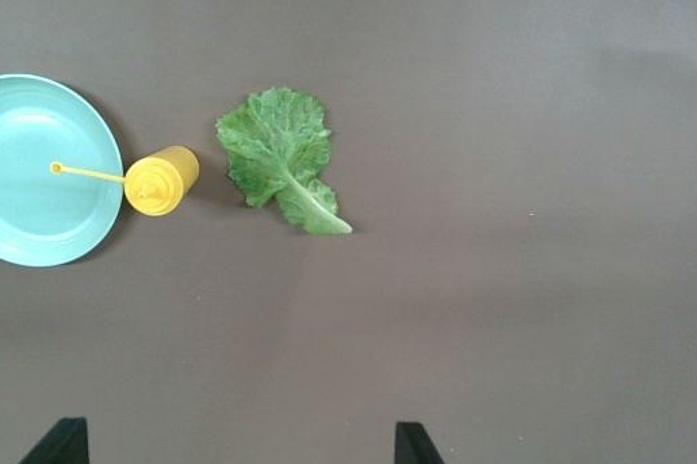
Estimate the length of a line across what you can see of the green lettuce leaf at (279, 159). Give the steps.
True size: about 13.8 cm
Edge pixels: (265, 91), (293, 222)
Size in pixels = sqrt((293 - 265)^2 + (222 - 91)^2) = 134 px
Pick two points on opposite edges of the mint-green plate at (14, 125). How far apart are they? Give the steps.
True size: about 19.8 cm
Edge pixels: (27, 75), (27, 264)
Size in pixels = 264 - 75 = 189 px
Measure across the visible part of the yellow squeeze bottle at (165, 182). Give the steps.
True size: about 4.4 cm
Edge pixels: (142, 159), (181, 198)
Size in pixels = sqrt((181 - 142)^2 + (198 - 159)^2) = 55 px
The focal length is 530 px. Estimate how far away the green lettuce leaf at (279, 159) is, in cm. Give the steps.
Distance from the camera = focal length * true size / size in pixels = 530 * 13.8 / 134 = 54.6 cm
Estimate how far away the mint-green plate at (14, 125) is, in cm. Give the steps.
Distance from the camera = focal length * true size / size in pixels = 530 * 19.8 / 189 = 55.5 cm
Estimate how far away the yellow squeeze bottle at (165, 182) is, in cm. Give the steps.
Distance from the camera = focal length * true size / size in pixels = 530 * 4.4 / 55 = 42.4 cm
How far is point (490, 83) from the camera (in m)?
0.540
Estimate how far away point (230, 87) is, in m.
0.543
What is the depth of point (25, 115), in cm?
54.2
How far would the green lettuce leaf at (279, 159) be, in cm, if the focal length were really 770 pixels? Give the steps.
Distance from the camera = focal length * true size / size in pixels = 770 * 13.8 / 134 = 79.3 cm
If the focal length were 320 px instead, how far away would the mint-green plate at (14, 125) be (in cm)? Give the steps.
Distance from the camera = focal length * true size / size in pixels = 320 * 19.8 / 189 = 33.5 cm
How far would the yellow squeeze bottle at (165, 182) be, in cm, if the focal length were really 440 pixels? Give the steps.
Distance from the camera = focal length * true size / size in pixels = 440 * 4.4 / 55 = 35.2 cm
